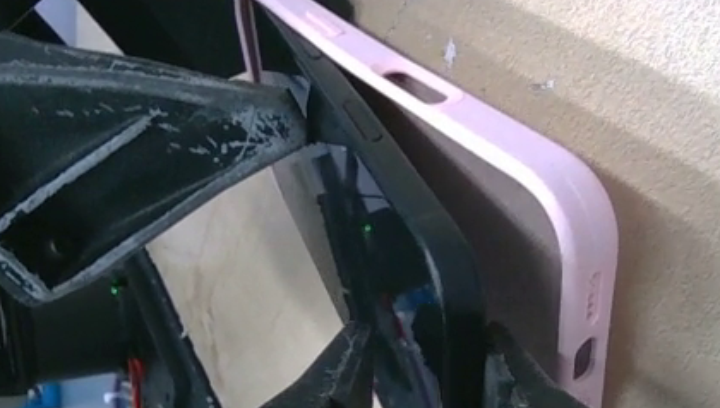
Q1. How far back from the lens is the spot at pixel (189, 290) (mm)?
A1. Approximately 414 millimetres.

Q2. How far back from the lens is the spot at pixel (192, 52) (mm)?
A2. Approximately 249 millimetres.

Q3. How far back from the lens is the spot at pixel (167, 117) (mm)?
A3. Approximately 177 millimetres.

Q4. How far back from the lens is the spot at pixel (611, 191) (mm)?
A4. Approximately 149 millimetres.

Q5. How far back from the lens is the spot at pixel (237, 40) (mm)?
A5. Approximately 243 millimetres.

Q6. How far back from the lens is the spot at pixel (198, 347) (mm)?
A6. Approximately 410 millimetres.

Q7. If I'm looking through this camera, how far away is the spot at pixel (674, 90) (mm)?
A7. The depth is 134 millimetres.

